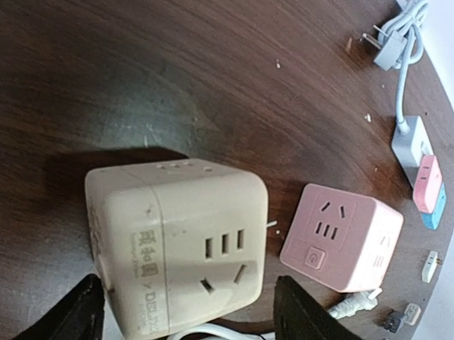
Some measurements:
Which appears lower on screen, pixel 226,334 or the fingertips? Pixel 226,334 is lower in the photo.
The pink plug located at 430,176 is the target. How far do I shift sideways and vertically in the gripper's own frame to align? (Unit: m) It's 0.26 m to the right and 0.04 m down.
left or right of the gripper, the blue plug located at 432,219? I'm going with right.
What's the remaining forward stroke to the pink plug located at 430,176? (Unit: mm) Around 139 mm forward.
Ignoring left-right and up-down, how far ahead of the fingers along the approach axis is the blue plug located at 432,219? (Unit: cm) Around 14 cm forward.
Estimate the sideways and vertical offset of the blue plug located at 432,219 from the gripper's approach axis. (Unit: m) The sideways and vertical offset from the gripper's axis to the blue plug located at 432,219 is 0.31 m to the right and 0.11 m down.
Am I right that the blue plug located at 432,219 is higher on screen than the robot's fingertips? Yes.
